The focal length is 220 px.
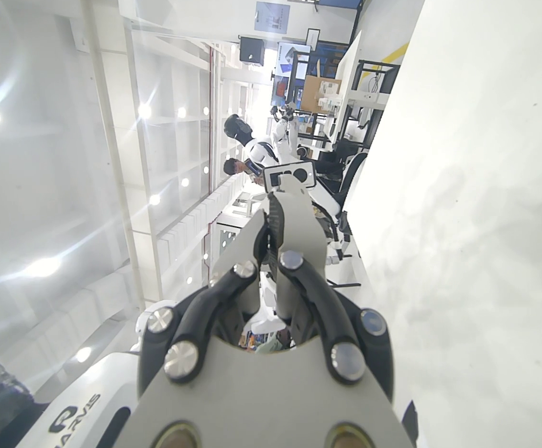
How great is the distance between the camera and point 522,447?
0.133 meters

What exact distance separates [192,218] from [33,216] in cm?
219.1

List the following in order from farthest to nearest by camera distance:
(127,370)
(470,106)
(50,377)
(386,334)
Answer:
(50,377)
(127,370)
(470,106)
(386,334)

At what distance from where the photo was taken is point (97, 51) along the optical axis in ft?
8.571

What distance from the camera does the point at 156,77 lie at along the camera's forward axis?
10.923ft

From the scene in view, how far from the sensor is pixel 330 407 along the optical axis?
54 mm

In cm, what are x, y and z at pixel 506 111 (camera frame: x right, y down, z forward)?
(20.1, -9.6, 16.2)

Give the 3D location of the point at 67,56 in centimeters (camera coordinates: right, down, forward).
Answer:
(-242.7, -202.0, 254.9)

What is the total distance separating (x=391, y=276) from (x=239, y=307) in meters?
0.322

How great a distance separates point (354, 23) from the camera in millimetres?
3288

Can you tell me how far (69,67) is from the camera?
2599mm

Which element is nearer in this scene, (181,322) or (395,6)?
(181,322)

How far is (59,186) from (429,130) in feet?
12.754

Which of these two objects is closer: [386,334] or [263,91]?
[386,334]

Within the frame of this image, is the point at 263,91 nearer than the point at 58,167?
No

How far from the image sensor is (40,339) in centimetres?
303.9

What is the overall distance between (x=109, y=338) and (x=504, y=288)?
510.4 cm

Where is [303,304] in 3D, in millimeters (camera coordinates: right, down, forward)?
(12, 30, 82)

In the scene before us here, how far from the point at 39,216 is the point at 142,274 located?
5.373 ft

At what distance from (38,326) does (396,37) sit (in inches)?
219.25

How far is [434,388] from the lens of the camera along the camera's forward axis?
0.216 m

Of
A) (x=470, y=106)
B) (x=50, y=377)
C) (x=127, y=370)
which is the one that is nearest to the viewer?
(x=470, y=106)

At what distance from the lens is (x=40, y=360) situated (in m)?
3.101
